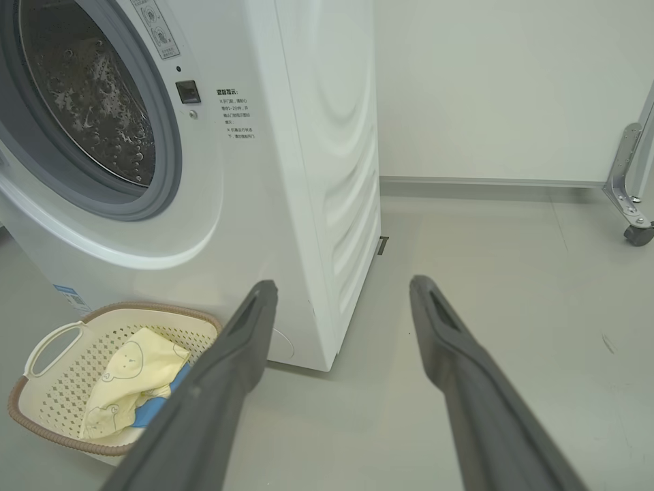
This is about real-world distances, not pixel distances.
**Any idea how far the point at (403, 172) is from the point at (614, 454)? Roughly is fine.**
772 mm

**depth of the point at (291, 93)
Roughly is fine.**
349 mm

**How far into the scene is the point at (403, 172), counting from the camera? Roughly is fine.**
983 mm

